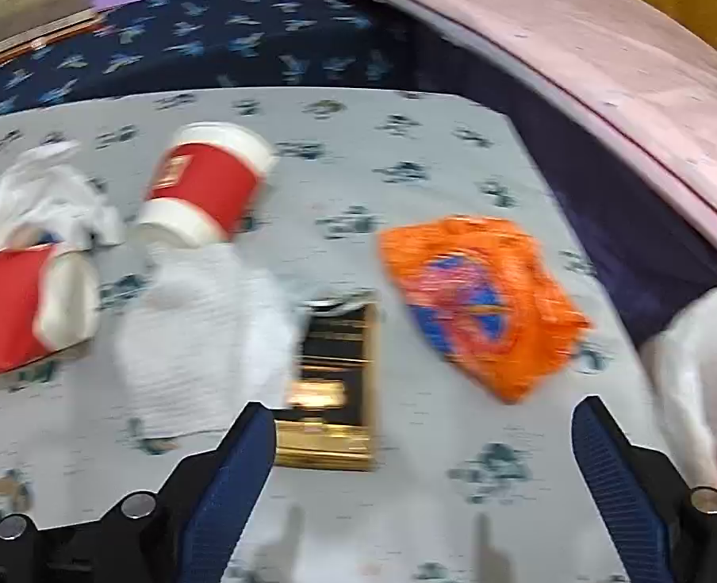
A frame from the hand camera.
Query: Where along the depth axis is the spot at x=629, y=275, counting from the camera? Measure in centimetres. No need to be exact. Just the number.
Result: 62
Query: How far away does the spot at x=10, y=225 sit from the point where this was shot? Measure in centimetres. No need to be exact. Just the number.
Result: 23
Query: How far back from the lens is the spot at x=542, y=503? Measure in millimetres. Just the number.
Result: 207
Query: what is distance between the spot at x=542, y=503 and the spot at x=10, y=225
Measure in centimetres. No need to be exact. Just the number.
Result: 32
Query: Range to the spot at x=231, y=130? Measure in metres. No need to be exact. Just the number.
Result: 0.30
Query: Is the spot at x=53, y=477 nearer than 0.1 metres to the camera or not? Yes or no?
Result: No
